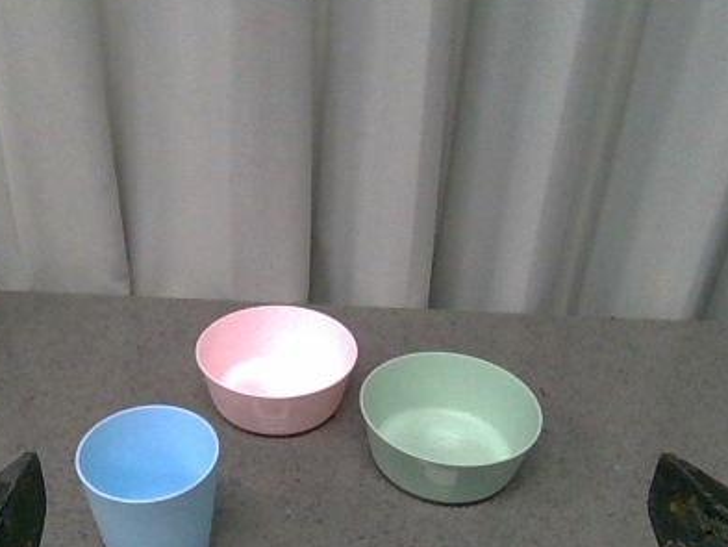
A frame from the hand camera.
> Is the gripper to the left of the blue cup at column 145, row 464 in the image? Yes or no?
No
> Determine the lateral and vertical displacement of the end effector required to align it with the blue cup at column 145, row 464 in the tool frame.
Left 8.3 cm and down 22.8 cm
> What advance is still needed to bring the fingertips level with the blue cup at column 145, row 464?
Around 25.4 cm
